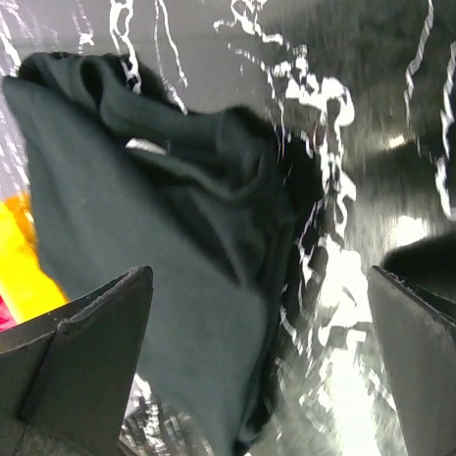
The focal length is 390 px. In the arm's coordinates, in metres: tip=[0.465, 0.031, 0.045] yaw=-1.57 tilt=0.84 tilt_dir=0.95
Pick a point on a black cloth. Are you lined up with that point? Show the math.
Black cloth: pixel (201, 213)
Where the gripper would land if lowered vertically: (312, 243)
Gap right in the picture ≈ -0.046 m
Gap up in the picture ≈ 0.010 m
Picture right, in the arm's axes = (cos(yaw), sin(yaw)) = (cos(-1.57), sin(-1.57)) = (0.001, -1.000)
Picture up, in the arm's axes = (-sin(yaw), cos(yaw)) = (1.000, 0.001)
Move = gap right × picture right + gap up × picture up = -0.046 × (0.001, -1.000) + 0.010 × (1.000, 0.001) = (0.010, 0.046) m
Target = tip + move = (0.465, 0.031) + (0.010, 0.046) = (0.475, 0.077) m
Distance to move = √(0.010² + 0.046²) = 0.047 m
Lined up (within 0.02 m)? 0.047 ≥ 0.02, so no
